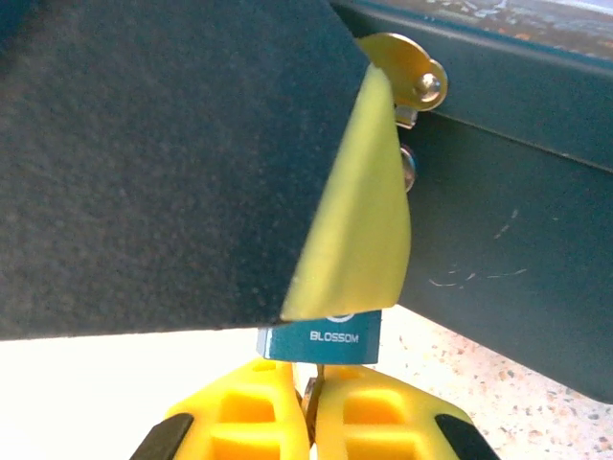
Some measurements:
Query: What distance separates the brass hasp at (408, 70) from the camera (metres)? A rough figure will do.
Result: 0.07 m
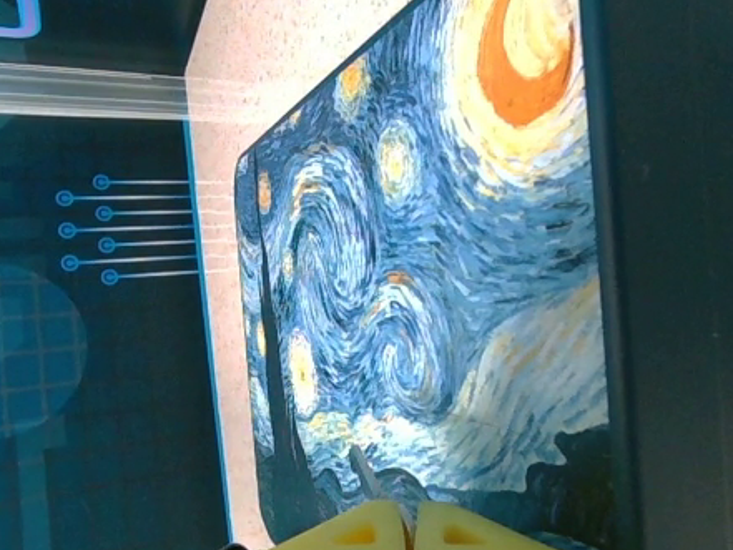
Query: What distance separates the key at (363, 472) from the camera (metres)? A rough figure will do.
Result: 0.14 m
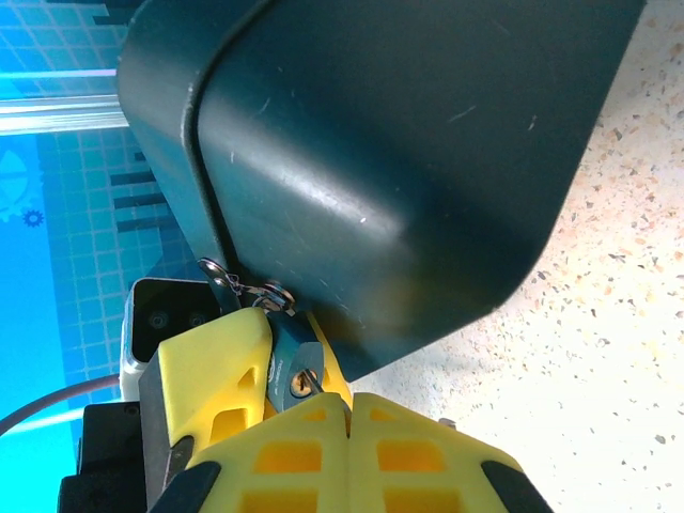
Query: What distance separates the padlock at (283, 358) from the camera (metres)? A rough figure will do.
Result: 0.11 m
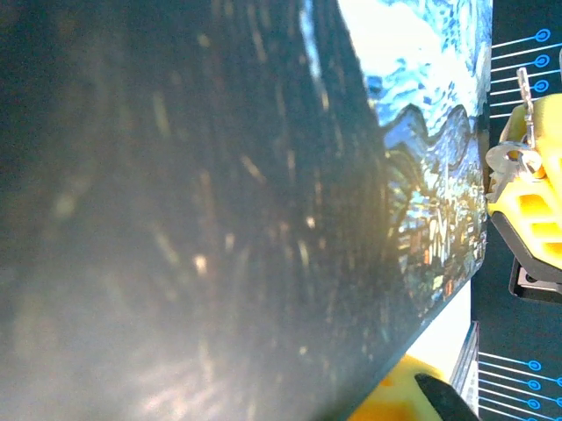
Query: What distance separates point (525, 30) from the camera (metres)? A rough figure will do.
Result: 0.52 m
